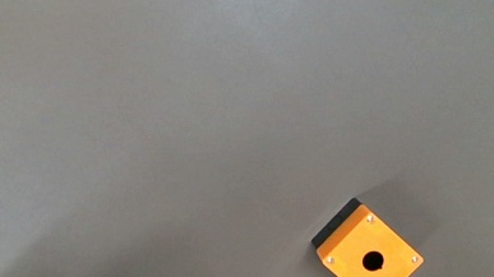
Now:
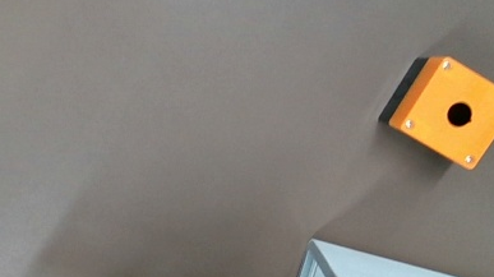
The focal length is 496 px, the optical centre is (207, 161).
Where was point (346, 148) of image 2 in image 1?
[279, 260]
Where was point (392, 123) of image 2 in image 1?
[319, 252]
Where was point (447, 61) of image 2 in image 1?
[371, 216]
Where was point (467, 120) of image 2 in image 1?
[379, 267]
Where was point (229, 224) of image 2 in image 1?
out of view
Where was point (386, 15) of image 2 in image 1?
[333, 158]
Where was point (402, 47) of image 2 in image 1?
[342, 187]
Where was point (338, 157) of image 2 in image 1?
[271, 266]
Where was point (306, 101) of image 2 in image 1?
[253, 214]
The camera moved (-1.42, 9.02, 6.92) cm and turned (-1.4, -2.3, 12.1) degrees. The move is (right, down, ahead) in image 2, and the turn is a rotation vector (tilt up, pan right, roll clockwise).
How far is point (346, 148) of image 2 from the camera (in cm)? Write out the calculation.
In image 1: (279, 260)
Lens distortion: small
Without the rotation = (279, 260) rotated by (1.4, 2.3, -12.1) degrees = (317, 229)
Shift in y = 229 - 148 = 81 px
Pixels from centre = 229 - 161 = 68 px
Depth = (focal length · move down - pixels from centre · move ahead) / shift = (496 · 9.02 - 68 · 6.92) / 81 = (4473.92 - 470.56) / 81 = 4003.36 / 81 = 49.4 cm
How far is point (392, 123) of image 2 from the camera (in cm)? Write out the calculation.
In image 1: (319, 252)
Lens distortion: small
Without the rotation = (319, 252) rotated by (1.4, 2.3, -12.1) degrees = (355, 213)
Shift in y = 213 - 123 = 90 px
Pixels from centre = 213 - 161 = 52 px
Depth = (focal length · move down - pixels from centre · move ahead) / shift = (496 · 9.02 - 52 · 6.92) / 90 = (4473.92 - 359.84) / 90 = 4114.08 / 90 = 45.7 cm
